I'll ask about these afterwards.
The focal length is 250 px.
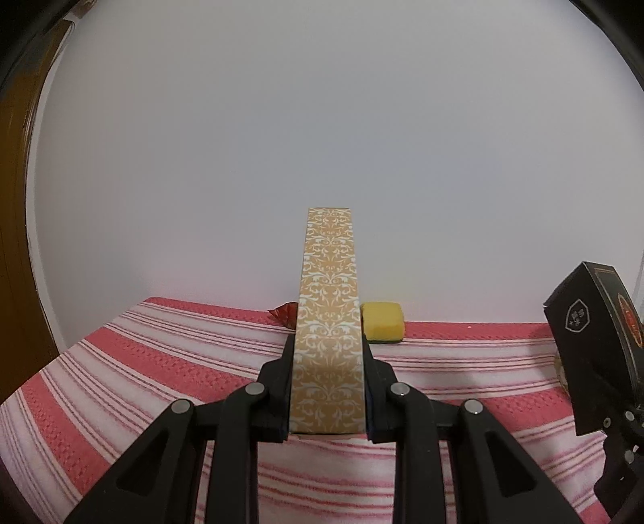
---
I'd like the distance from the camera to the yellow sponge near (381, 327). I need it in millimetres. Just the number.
298
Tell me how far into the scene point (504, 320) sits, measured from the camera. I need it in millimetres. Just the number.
343
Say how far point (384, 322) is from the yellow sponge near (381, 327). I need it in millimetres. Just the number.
10
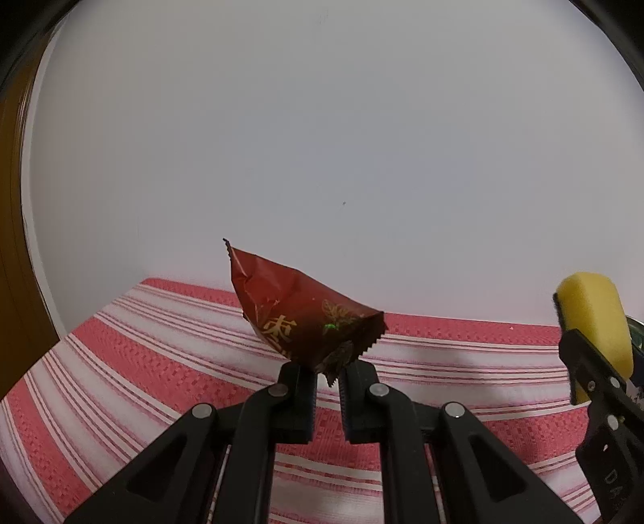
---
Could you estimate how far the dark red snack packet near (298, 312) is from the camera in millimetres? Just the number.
79
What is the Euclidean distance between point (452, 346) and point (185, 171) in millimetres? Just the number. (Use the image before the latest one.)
496
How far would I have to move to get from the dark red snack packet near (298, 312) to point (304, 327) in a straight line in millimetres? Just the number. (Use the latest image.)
6
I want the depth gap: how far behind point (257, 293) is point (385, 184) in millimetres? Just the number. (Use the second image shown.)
162
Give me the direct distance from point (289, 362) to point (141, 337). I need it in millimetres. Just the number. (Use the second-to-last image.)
342
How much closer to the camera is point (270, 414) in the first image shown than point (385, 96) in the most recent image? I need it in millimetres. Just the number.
126
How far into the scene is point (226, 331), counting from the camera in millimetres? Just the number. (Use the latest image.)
266
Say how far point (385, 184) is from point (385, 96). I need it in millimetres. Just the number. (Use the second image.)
98
